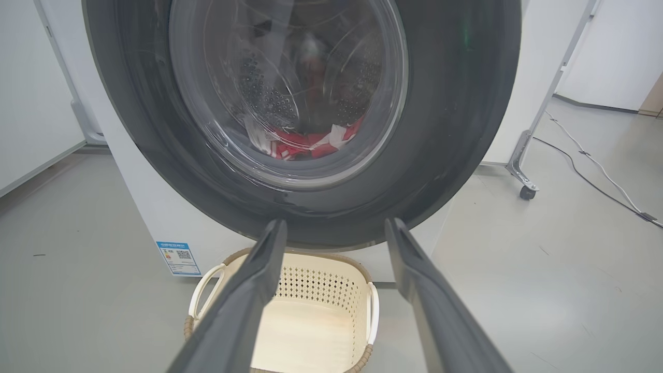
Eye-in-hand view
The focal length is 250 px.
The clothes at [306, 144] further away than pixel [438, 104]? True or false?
True.
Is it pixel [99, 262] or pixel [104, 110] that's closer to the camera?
Pixel [104, 110].
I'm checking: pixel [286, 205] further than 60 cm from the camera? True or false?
False.
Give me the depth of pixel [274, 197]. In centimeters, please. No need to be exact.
37 cm.
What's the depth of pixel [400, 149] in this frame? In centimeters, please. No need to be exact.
34 cm.
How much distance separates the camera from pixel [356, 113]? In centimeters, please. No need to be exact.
39 cm.
